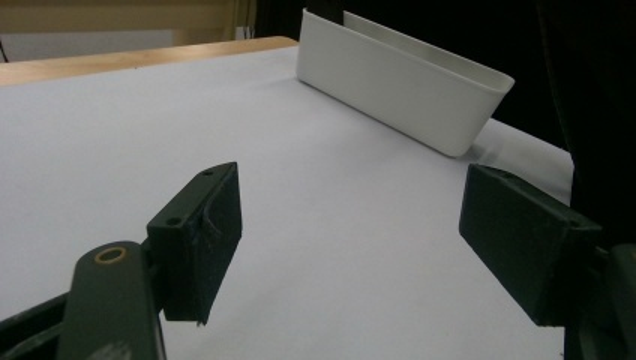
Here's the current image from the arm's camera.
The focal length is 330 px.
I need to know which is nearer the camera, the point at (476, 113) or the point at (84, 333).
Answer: The point at (84, 333)
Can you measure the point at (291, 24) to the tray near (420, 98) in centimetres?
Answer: 122.6 cm
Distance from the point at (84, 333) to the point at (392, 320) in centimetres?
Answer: 19.1 cm
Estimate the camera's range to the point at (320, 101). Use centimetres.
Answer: 44.2 cm
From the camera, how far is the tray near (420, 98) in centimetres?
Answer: 38.2 cm
